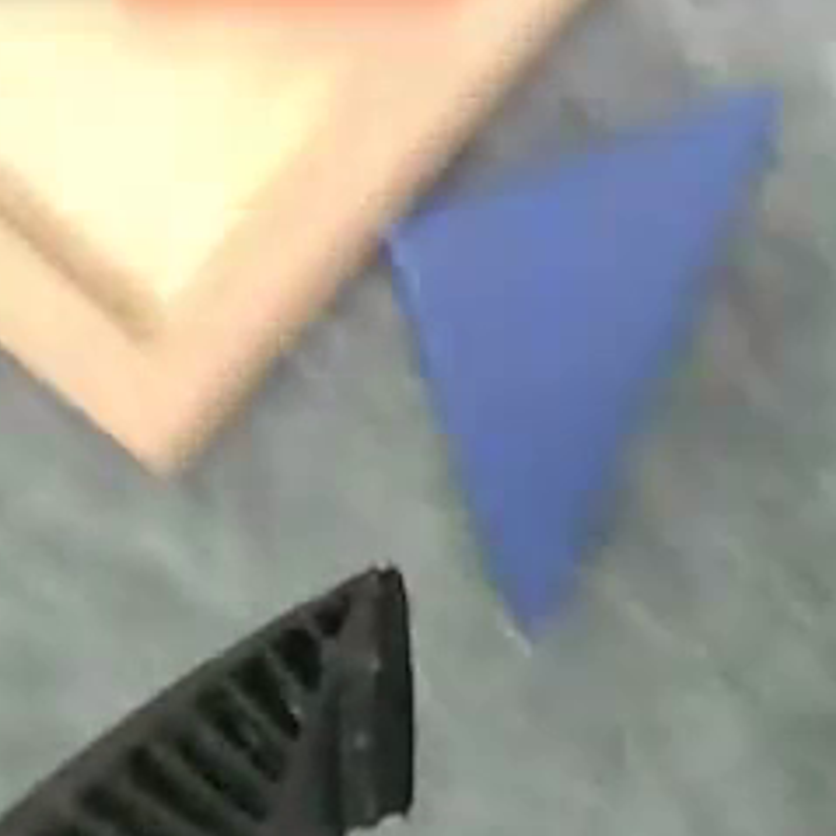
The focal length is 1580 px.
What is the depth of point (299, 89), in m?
0.172
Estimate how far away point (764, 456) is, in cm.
18.5
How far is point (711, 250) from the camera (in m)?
0.173
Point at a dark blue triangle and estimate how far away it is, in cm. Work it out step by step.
Location: (554, 288)
Opposite edges: (393, 244), (666, 370)
Apparent size = √((666 − 393)² + (370 − 244)²) = 301 px
Actual size ≈ 3.3 cm
Depth = focal length × actual size ÷ apparent size = 1580 × 3.3 ÷ 301 = 17.3 cm
